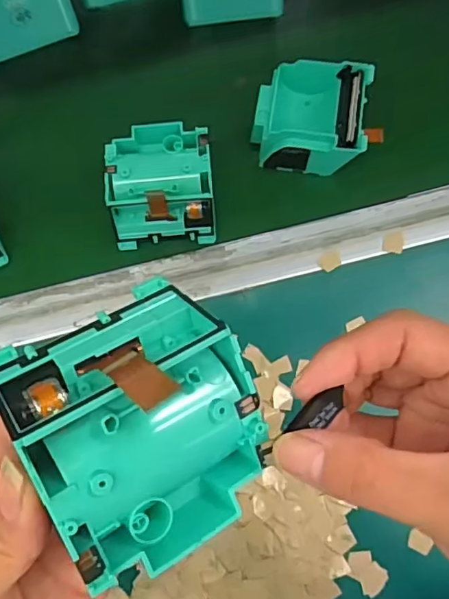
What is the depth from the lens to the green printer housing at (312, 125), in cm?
40.5
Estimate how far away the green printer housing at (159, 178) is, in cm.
39.5
